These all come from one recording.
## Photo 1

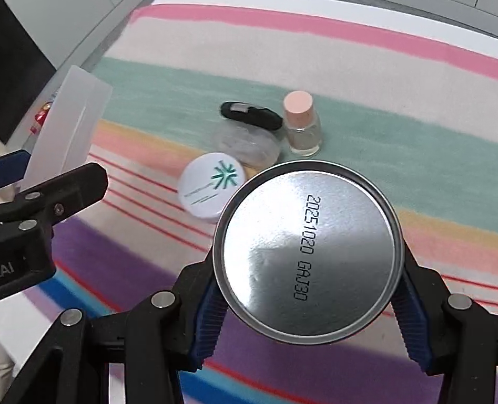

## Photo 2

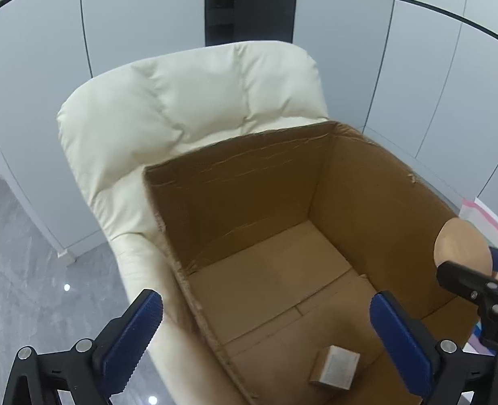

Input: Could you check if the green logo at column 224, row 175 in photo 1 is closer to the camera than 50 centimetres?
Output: yes
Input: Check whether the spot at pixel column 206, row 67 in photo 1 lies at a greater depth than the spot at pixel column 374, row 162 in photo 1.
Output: yes
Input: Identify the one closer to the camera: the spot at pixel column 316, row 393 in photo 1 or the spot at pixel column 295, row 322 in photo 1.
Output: the spot at pixel column 295, row 322 in photo 1
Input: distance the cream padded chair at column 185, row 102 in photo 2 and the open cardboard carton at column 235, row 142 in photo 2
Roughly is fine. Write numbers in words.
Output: eighteen centimetres
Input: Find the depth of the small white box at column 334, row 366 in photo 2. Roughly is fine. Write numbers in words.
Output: twenty-four centimetres
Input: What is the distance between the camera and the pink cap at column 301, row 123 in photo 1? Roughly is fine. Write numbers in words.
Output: twenty-two centimetres
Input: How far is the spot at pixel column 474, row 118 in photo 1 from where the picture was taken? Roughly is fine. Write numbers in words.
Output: twenty-three centimetres
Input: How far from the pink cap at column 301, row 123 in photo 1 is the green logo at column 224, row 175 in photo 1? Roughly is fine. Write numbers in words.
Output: seven centimetres
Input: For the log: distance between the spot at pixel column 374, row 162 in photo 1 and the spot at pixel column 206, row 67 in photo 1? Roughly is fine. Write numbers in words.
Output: twenty centimetres
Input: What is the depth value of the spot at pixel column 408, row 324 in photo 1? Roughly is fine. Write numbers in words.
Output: eight centimetres
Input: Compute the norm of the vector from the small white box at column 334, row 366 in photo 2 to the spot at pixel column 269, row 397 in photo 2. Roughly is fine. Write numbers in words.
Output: ten centimetres
